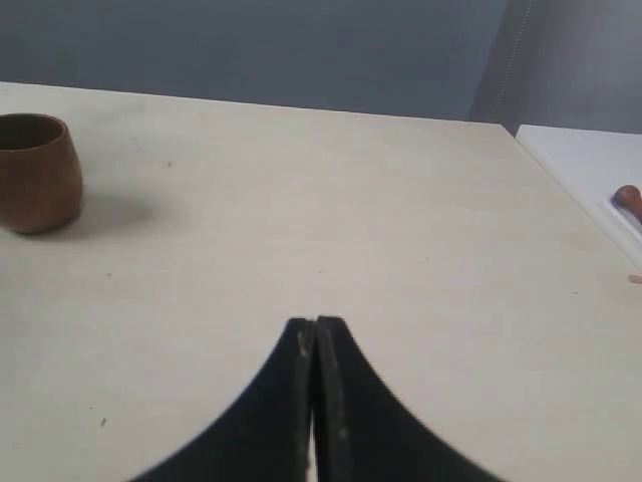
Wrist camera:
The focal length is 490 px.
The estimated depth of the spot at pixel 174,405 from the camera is 0.289 metres.
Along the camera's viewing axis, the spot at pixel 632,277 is 0.446 metres out.
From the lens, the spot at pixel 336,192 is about 0.506 metres away.
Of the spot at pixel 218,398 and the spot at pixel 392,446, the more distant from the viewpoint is the spot at pixel 218,398.
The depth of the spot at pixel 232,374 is 0.311 metres.
